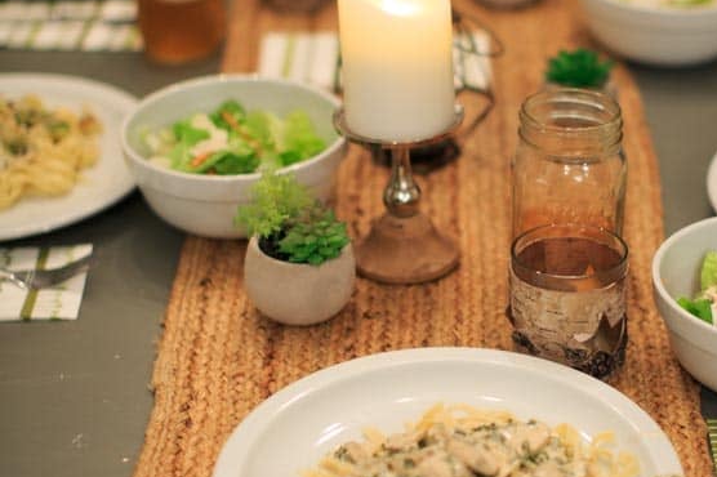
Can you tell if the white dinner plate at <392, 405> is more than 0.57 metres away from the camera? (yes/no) yes
